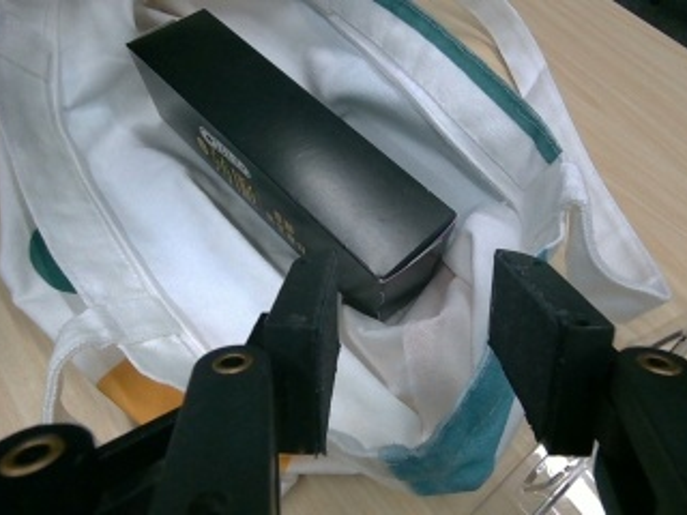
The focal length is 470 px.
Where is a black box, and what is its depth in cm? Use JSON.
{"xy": [327, 187], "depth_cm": 20.5}
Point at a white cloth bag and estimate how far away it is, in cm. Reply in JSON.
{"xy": [174, 284], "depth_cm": 21.4}
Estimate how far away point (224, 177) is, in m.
0.252
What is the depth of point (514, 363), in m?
0.091
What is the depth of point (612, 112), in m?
0.327
